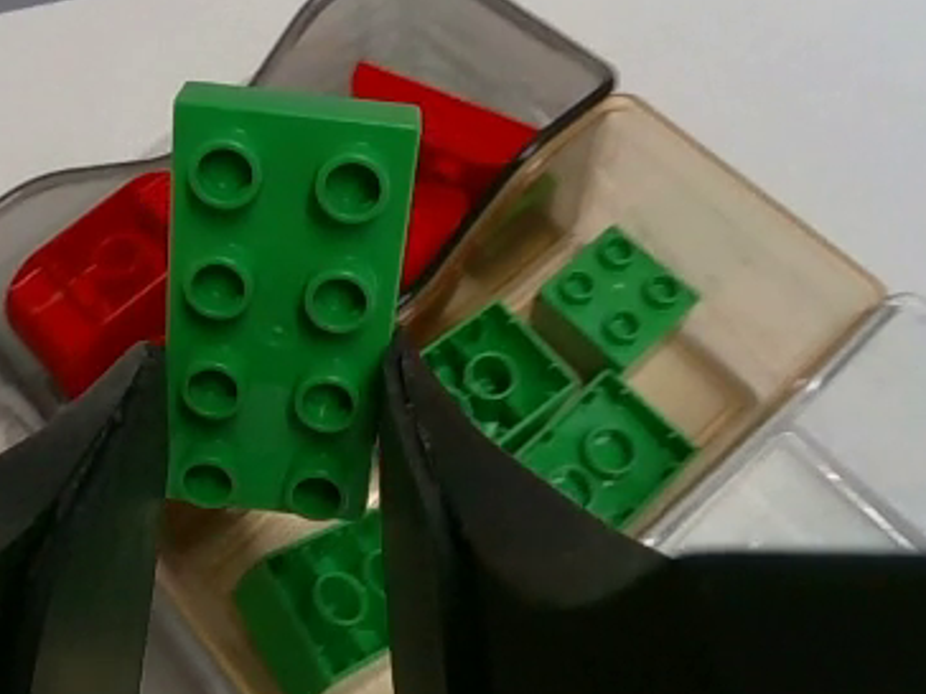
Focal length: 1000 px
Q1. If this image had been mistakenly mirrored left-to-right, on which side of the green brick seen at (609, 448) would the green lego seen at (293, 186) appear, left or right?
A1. right

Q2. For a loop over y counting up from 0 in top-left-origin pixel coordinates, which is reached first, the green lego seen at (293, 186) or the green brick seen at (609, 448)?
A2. the green lego

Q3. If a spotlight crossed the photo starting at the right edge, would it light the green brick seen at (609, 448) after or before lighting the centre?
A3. before

